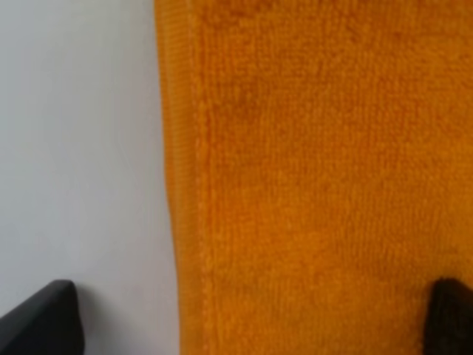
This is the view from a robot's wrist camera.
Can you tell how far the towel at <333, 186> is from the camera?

108 mm

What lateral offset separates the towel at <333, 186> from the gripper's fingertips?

19 mm to the right

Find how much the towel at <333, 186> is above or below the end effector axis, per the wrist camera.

32 mm up

